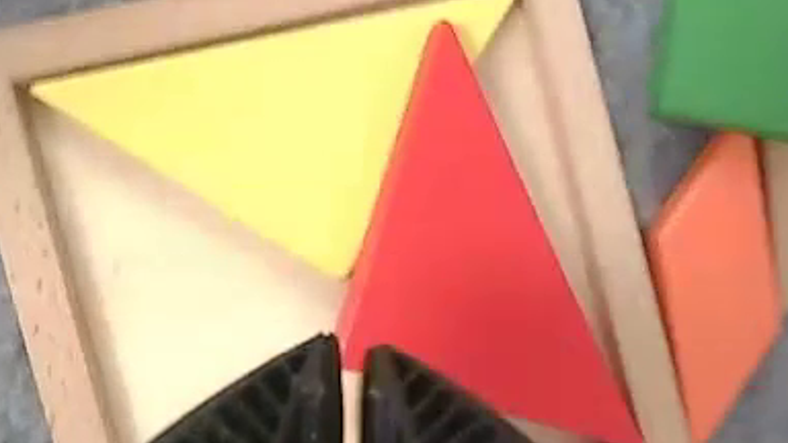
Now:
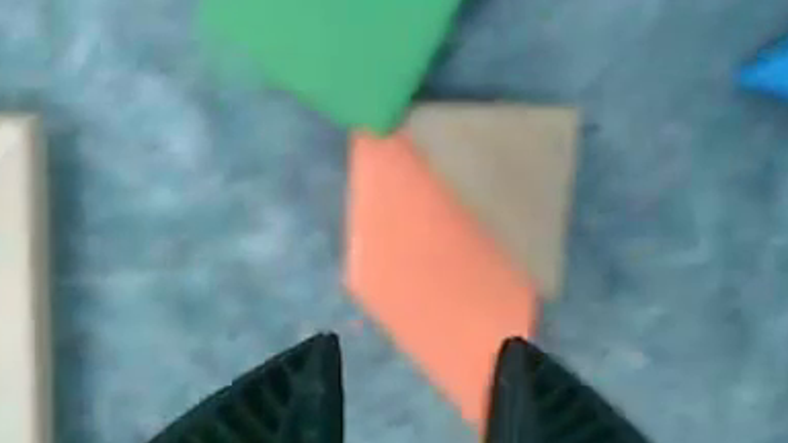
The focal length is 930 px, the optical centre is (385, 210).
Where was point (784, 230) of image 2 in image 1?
out of view
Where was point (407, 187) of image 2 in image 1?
[753, 186]
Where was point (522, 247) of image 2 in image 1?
out of view
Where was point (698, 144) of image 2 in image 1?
out of view
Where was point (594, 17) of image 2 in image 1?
out of view
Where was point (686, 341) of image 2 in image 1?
out of view
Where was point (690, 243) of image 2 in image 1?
out of view
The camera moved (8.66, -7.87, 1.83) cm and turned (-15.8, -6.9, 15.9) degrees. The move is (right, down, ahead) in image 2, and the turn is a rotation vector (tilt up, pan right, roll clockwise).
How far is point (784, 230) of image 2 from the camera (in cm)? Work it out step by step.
Same point in image 1: out of view, so can't triangulate
Depth by eye ≈ 17.4 cm
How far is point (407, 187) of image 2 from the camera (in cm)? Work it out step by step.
Same point in image 1: (753, 186)
Lens distortion: small
Without the rotation = (753, 186) rotated by (15.8, 6.9, -15.9) degrees = (856, -218)
Shift in x = 856 − 407 = 449 px
Pixels from centre = 856 − 385 = 471 px
Depth = (focal length × move right − pixels from centre × move ahead) / shift = (930 × 8.66 − 471 × 1.83) / 449 = (8053.8 − 861.93) / 449 = 7191.87 / 449 = 16.0 cm
